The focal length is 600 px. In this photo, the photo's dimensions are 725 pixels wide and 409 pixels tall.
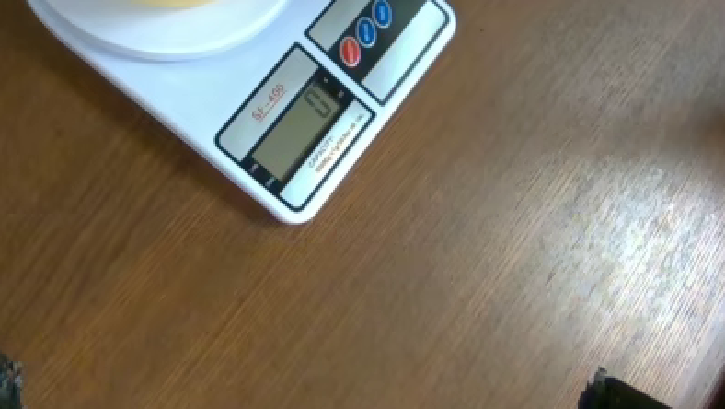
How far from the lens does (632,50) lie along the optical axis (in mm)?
385

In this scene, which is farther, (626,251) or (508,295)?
(626,251)

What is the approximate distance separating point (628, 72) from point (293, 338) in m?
0.261

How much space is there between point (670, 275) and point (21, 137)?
0.368 meters

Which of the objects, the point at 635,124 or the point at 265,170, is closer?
the point at 265,170

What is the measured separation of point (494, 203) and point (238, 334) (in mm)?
158

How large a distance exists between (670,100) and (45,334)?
1.254ft

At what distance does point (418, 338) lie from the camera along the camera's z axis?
0.320 meters

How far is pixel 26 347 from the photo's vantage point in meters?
0.266

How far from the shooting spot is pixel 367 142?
0.312 meters

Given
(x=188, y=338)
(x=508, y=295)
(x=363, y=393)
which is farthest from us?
(x=508, y=295)

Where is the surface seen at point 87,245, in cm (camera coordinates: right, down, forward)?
(-13.4, 2.0, 28.0)

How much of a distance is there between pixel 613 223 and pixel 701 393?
109 mm

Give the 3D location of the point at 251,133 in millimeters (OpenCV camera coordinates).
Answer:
(-55, -35, 289)

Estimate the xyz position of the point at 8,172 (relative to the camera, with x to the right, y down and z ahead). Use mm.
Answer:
(-172, -15, 274)

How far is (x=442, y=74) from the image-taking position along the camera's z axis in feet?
1.136

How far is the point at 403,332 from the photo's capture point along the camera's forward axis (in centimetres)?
31.8

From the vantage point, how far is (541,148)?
357mm

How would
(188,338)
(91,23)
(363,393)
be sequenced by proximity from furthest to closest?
(363,393), (188,338), (91,23)

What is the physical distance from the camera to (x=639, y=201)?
0.371 m

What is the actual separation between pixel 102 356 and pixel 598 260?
0.274 meters

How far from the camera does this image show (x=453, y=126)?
0.344 meters
